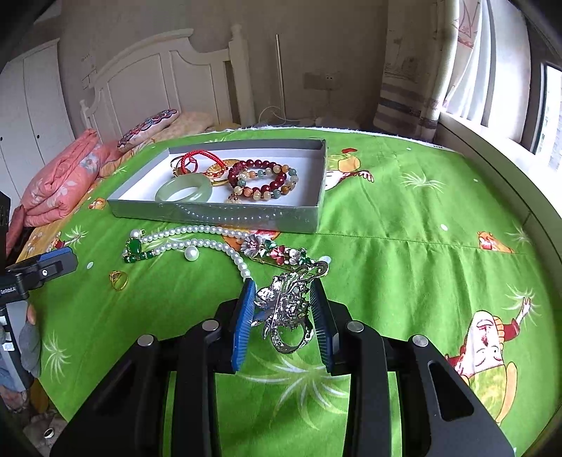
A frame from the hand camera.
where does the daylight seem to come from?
a window on the right

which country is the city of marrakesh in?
morocco

Give an estimate of the distance between the grey box at [218, 216] and the point at [135, 246].
A string stretched from the grey box at [218, 216] to the point at [135, 246] would measure 10.1 centimetres.

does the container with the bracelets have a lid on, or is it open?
it's open at the top, with no lid on.

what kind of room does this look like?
a bedroom

